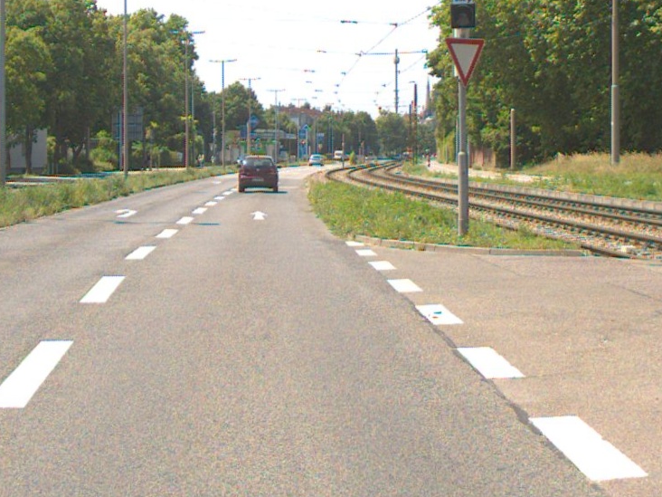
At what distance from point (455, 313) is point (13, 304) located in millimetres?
4665

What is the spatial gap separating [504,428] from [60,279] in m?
11.3

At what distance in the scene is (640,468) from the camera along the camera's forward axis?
6926 mm

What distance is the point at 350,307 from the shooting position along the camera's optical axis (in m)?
14.7

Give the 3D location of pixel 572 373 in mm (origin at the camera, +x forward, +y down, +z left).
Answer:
(9954, 790, -1612)

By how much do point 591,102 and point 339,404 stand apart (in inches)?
2842

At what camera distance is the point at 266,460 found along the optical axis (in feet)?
23.6

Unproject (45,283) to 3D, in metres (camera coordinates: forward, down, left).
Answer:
(17.58, 0.40, 3.44)

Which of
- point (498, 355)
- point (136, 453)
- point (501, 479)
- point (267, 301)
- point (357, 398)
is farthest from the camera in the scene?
point (267, 301)

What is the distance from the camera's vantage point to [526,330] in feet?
40.2

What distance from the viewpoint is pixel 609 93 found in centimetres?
7792

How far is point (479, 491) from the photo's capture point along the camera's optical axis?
672 centimetres

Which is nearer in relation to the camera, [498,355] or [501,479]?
[501,479]

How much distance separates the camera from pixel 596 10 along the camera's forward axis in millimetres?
76728

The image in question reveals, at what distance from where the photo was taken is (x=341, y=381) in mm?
9754

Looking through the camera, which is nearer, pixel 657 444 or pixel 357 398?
pixel 657 444

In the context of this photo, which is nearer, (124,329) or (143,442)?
(143,442)

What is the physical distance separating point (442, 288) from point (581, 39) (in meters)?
64.3

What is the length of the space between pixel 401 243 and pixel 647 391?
48.9 feet

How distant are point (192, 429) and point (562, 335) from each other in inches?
183

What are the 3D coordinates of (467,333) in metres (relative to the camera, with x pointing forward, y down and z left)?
(12.20, 0.66, -1.12)

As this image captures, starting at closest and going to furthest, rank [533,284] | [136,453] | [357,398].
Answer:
[136,453]
[357,398]
[533,284]

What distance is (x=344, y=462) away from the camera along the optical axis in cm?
728
